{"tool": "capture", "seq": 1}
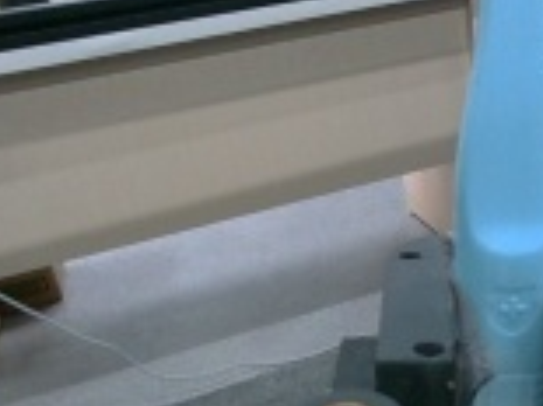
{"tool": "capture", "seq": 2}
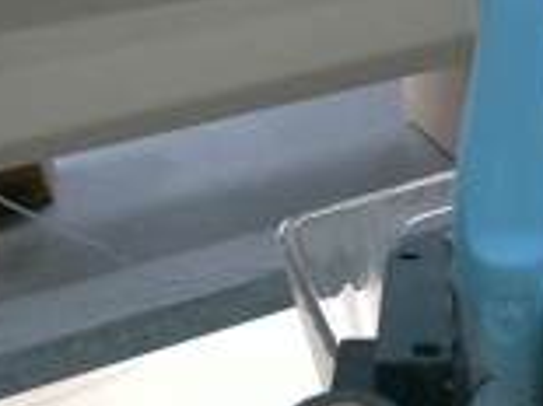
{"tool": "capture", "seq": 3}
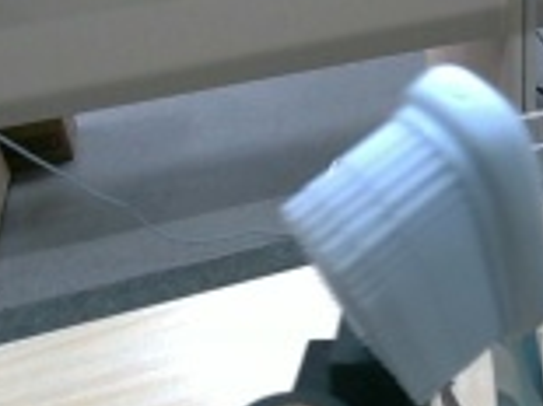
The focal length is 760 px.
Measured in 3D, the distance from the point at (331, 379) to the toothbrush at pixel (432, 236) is 2 centimeters.
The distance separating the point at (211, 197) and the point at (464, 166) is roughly 190 centimeters.
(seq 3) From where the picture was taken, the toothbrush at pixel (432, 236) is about 7 centimeters away.
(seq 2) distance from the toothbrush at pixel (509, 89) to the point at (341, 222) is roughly 10 centimeters
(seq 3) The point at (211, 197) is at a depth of 196 centimeters.
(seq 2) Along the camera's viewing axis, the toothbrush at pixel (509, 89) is 8 centimeters out.
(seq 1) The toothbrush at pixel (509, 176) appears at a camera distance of 8 centimeters.
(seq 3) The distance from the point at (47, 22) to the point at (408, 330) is 146 centimeters.
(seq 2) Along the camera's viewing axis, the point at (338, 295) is 18 centimeters out.
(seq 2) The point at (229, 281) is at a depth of 173 centimeters.
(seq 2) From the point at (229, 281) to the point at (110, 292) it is 27 centimeters.
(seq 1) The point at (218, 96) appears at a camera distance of 150 centimeters.
